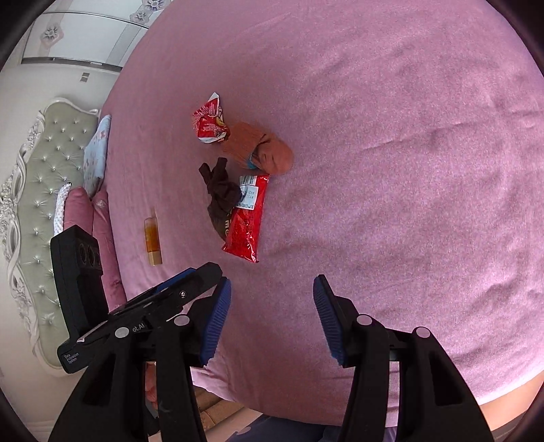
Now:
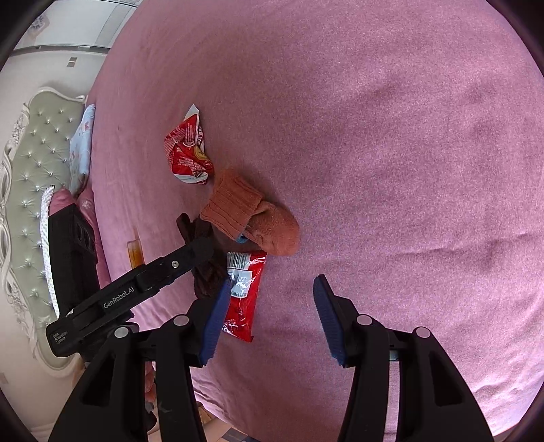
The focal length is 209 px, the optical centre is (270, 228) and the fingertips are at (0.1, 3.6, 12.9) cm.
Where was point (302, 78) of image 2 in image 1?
[289, 65]
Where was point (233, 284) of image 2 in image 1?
[242, 198]
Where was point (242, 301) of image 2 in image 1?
[249, 213]
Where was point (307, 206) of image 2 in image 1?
[295, 135]
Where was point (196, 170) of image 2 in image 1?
[217, 131]
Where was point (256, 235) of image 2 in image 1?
[261, 155]
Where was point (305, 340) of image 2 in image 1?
[304, 250]
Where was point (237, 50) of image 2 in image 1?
[245, 55]
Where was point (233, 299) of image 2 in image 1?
[242, 210]
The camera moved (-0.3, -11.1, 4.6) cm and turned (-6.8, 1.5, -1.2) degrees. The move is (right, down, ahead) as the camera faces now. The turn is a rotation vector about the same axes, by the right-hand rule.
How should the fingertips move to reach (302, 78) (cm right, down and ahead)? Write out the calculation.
Same point in image 1: (289, 65)
Lens distortion: too large to triangulate
Estimated depth: about 13.8 cm
Right of the camera: about 2.6 cm
Down from the camera: about -12.4 cm
Offset = (right, down, depth) - fingertips = (2.6, -12.4, 13.8) - (0.1, 3.6, 12.9) = (2.5, -16.0, 0.9) cm
Between the fingers? no
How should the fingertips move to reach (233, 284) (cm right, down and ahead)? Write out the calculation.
Same point in image 1: (242, 198)
Lens distortion: small
Corrected for the turn = (242, 198) rotated by (6.8, -1.5, 1.2) degrees = (237, 171)
Disparity in y = 171 - 284 = -113 px
Pixels from centre = 171 - 228 = -57 px
Depth = (focal length * move down - pixels from centre * move ahead) / disparity = (209 * (-11.1) - (-57) * 4.6) / (-113) = (-2319.9 - (-262.2)) / (-113) = -2057.7 / (-113) = 18.2 cm
Right of the camera: about -3.4 cm
Down from the camera: about 5.0 cm
Offset = (right, down, depth) - fingertips = (-3.4, 5.0, 18.2) - (0.1, 3.6, 12.9) = (-3.5, 1.4, 5.3) cm
Between the fingers? no
